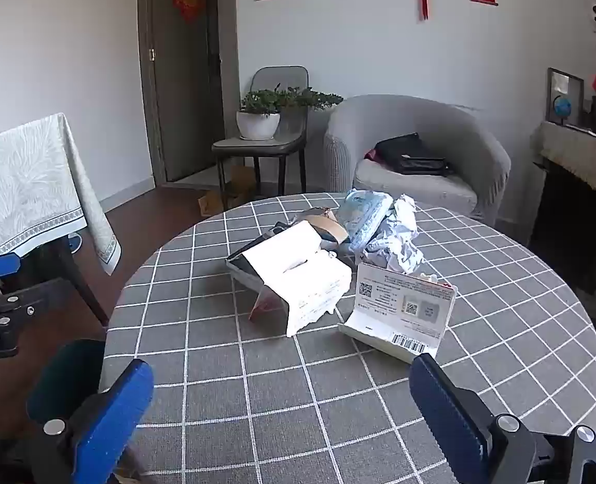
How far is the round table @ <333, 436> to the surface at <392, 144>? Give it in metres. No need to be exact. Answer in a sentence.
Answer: The segment joining the round table @ <333, 436> and the surface at <392, 144> has a length of 1.43 metres.
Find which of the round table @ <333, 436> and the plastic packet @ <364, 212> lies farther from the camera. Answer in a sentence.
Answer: Of the round table @ <333, 436> and the plastic packet @ <364, 212>, the one with the larger depth is the plastic packet.
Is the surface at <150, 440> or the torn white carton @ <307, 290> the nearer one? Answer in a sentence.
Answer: For the surface at <150, 440> versus the torn white carton @ <307, 290>, closer to the camera is the surface at <150, 440>.
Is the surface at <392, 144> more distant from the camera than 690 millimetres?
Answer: Yes.
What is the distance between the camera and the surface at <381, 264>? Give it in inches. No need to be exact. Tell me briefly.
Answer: The depth of the surface at <381, 264> is 11 inches.
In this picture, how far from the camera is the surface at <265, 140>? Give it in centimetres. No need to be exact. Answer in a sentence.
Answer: The surface at <265, 140> lies at roughly 152 centimetres from the camera.
